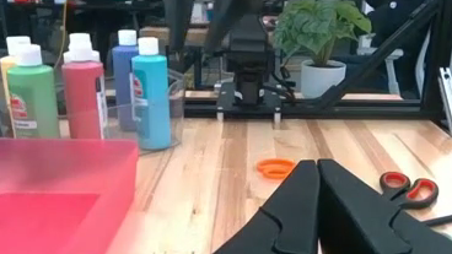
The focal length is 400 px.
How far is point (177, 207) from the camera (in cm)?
46.8
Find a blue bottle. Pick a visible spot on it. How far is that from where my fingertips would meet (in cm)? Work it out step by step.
Where the fingertips would meet: at (322, 178), depth ≈ 11.0 cm
Blue bottle: at (150, 63), depth ≈ 57.6 cm
Ahead = object depth - fingertip depth = 57.6 - 11.0 = 46.6 cm
Right of the fingertips ≈ -20.5 cm
Down from the fingertips ≈ -8.5 cm
Total distance = sqrt(ahead^2 + right^2 + down^2) = sqrt(46.6^2 + (-20.5)^2 + (-8.5)^2) = 51.6 cm
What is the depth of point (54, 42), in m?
3.715
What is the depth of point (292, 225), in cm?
6.8
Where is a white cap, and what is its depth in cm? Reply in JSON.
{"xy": [128, 36], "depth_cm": 64.4}
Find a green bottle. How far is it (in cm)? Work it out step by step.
Pixel: (30, 77)
Opposite edges: (27, 46), (36, 136)
Size in pixels = sqrt((36 - 27)^2 + (136 - 46)^2) = 90 px
True size ≈ 11.4 cm
Depth = focal length * true size / size in pixels = 400 * 11.4 / 90 = 50.7 cm
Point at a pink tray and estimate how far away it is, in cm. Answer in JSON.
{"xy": [21, 201], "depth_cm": 46.8}
